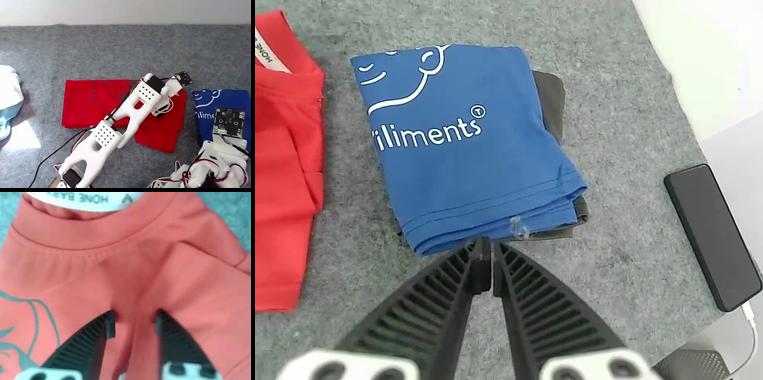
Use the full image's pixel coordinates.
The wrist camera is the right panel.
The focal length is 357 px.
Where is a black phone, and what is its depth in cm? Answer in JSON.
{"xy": [710, 238], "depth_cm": 41.4}
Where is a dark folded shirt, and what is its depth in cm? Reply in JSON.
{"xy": [554, 99], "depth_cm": 33.9}
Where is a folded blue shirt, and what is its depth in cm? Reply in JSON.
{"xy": [457, 134], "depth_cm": 28.6}
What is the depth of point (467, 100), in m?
0.299
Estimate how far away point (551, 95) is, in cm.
33.7
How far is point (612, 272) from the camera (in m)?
0.350
